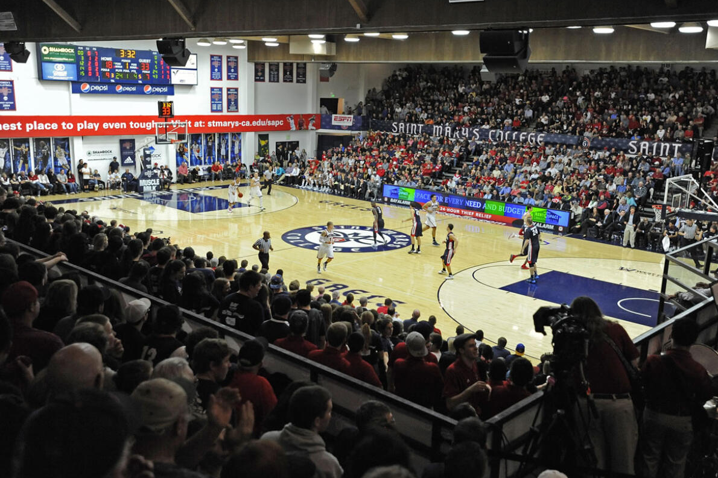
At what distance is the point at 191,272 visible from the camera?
782cm

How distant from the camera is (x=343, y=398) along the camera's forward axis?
456 centimetres

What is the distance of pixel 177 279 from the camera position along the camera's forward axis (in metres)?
7.57

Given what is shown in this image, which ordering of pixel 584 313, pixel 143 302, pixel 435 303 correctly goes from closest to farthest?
pixel 584 313 → pixel 143 302 → pixel 435 303

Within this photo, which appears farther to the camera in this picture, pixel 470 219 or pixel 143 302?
pixel 470 219

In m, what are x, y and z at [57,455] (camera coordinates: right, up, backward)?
(-0.84, -0.60, -1.80)

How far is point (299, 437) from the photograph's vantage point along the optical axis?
318cm

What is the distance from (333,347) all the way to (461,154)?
26.6 metres

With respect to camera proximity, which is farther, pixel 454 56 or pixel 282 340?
pixel 454 56

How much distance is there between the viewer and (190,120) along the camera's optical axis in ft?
109

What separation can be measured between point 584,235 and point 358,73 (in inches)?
810

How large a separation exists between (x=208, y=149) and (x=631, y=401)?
32.6 meters

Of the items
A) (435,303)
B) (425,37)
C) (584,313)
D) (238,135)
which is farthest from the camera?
(238,135)

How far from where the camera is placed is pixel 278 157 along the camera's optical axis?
37.8 m

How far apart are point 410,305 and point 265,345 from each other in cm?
1023

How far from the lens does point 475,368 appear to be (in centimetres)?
541

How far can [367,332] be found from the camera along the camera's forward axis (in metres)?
6.96

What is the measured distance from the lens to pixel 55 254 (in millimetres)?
8625

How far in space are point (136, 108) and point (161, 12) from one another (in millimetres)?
23625

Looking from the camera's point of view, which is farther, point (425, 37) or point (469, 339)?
point (425, 37)

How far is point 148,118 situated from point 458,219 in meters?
16.2

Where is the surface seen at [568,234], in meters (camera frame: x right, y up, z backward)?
(7.57, 0.17, -23.36)

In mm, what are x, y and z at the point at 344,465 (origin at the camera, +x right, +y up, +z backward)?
(-67, -1082, -3079)
